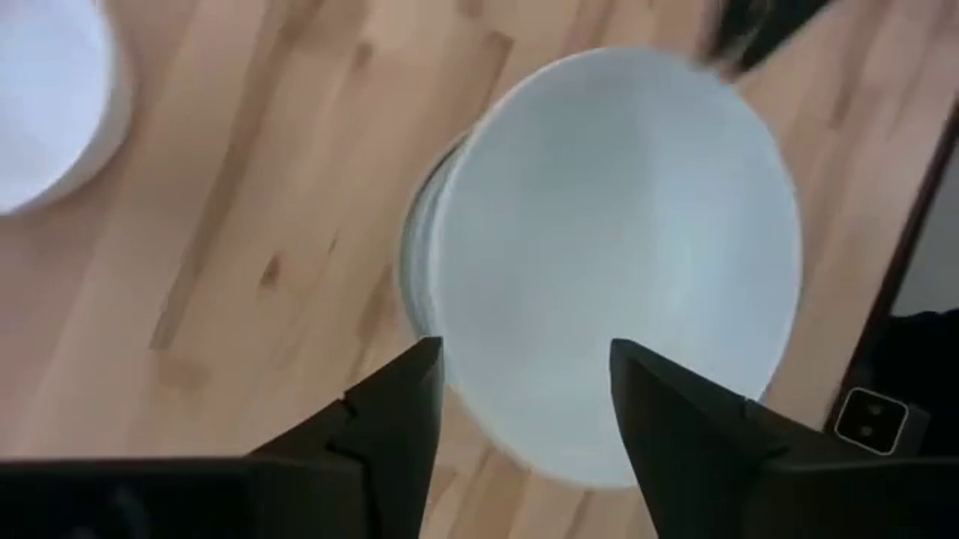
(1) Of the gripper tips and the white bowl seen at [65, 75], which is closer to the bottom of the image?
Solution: the gripper tips
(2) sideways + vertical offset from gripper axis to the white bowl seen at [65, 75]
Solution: left: 9.4 inches; up: 2.7 inches
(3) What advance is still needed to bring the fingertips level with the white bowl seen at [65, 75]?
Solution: approximately 7.3 inches
